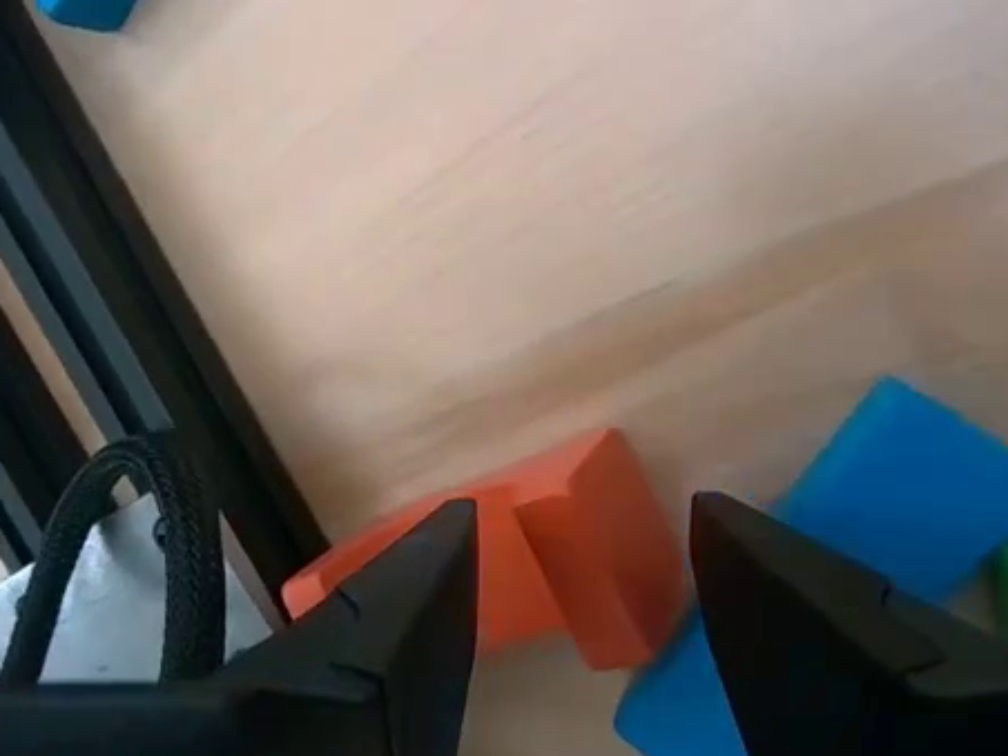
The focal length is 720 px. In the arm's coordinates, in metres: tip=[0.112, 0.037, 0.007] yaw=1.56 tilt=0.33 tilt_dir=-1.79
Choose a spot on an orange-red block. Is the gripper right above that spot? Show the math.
Orange-red block: at (549, 556)
Going straight down, the gripper lands at: (576, 534)
Error right in the image: about -0.002 m
Error up in the image: about -0.001 m
Image right, in the arm's axes = (cos(yaw), sin(yaw)) = (cos(1.56), sin(1.56)) = (0.011, 1.000)
Image up, in the arm's axes = (-sin(yaw), cos(yaw)) = (-1.000, 0.011)
Move = error right * image right + error up * image up = -0.002 * (0.011, 1.000) + (-0.001) * (-1.000, 0.011) = (0.001, -0.002) m
Goal = tip + move = (0.112, 0.037) + (0.001, -0.002) = (0.113, 0.035) m
Length of the move = sqrt(0.001^2 + (-0.002)^2) = 0.002 m
Lined up (within 0.02 m)? 0.002 < 0.02, so yes
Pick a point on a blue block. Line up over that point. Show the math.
Blue block: at (897, 473)
Going straight down, the gripper lands at: (576, 534)
Error right in the image: about 0.043 m
Error up in the image: about 0.014 m
Image right, in the arm's axes = (cos(yaw), sin(yaw)) = (cos(1.56), sin(1.56)) = (0.011, 1.000)
Image up, in the arm's axes = (-sin(yaw), cos(yaw)) = (-1.000, 0.011)
Move = error right * image right + error up * image up = 0.043 * (0.011, 1.000) + 0.014 * (-1.000, 0.011) = (-0.014, 0.043) m
Goal = tip + move = (0.112, 0.037) + (-0.014, 0.043) = (0.098, 0.080) m
Length of the move = sqrt((-0.014)^2 + 0.043^2) = 0.045 m
Lined up to begin with (within 0.02 m)? 0.045 >= 0.02, so no
